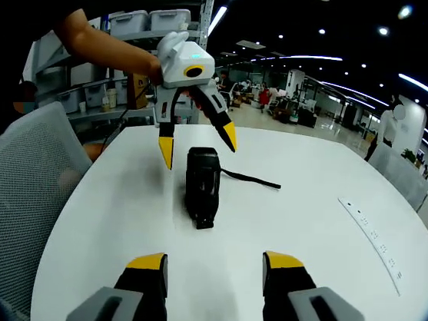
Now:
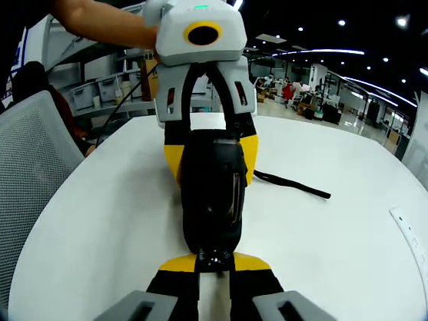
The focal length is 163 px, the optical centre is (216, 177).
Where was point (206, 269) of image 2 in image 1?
[198, 226]
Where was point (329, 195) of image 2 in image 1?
[280, 186]
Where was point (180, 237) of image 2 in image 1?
[180, 212]
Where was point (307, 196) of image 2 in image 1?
[263, 187]
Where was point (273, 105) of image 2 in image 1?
[250, 110]
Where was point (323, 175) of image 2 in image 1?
[278, 173]
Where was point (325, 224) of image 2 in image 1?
[275, 205]
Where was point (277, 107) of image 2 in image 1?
[252, 112]
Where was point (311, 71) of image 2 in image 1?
[289, 77]
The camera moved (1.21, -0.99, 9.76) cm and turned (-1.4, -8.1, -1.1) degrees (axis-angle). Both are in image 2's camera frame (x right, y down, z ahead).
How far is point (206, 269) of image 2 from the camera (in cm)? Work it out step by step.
In image 1: (198, 226)
Lens distortion: too large to triangulate
Depth ≈ 10.4 cm
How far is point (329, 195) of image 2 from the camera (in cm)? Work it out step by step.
In image 1: (280, 186)
Lens distortion: too large to triangulate
Depth ≈ 17.7 cm
